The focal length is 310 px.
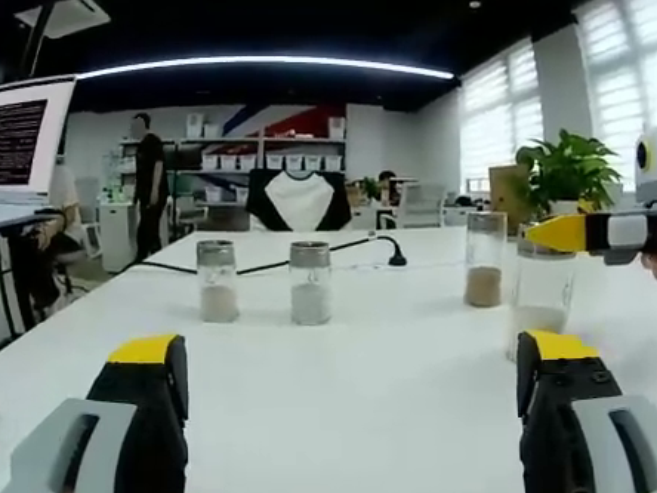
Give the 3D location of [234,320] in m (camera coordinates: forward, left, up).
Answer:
(0.341, 0.108, -0.087)

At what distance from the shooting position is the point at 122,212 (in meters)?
2.734

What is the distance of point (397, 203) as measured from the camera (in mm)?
3131

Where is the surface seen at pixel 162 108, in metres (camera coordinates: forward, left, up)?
(4.518, 3.002, 2.277)

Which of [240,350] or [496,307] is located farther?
[496,307]

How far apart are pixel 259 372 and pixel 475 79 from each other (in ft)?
14.299

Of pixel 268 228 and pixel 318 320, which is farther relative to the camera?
pixel 268 228

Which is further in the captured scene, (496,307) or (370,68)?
(370,68)

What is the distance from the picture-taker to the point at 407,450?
0.149 m

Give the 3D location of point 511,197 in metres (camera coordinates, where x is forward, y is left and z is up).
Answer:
(0.887, -0.599, 0.145)

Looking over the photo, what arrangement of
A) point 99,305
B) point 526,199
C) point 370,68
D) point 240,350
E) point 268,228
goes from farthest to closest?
point 370,68
point 268,228
point 526,199
point 99,305
point 240,350

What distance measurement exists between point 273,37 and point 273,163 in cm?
218.9

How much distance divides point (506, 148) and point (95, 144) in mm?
6521

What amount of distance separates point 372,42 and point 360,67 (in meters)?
0.914

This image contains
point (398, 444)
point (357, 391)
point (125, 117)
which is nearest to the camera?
point (398, 444)

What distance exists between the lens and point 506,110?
2.867 meters

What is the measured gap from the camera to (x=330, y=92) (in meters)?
4.728

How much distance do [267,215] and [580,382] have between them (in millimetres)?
1271

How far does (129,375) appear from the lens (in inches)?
2.92

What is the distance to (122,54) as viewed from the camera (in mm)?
2691

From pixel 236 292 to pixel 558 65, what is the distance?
3.202 metres

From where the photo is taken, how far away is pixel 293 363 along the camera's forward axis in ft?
0.844

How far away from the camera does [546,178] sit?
30.24 inches
